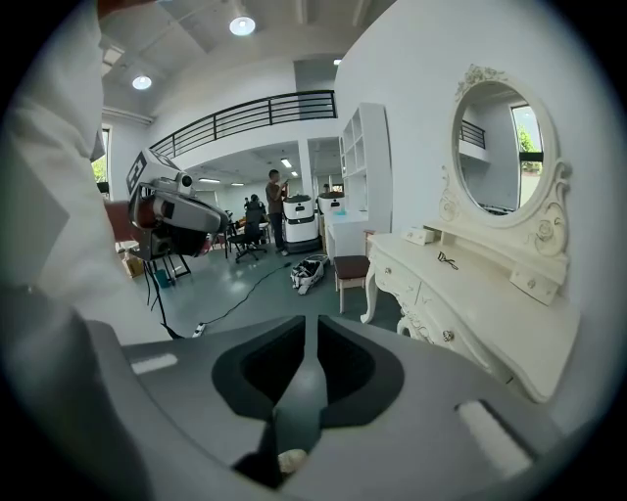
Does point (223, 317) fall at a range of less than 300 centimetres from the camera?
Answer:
yep
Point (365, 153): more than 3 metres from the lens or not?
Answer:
nope
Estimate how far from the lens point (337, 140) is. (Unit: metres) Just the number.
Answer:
3.365
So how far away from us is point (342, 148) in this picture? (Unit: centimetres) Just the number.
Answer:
211.4
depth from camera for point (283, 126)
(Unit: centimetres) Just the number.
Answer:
304.3
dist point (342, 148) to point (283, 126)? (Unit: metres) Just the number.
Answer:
2.046
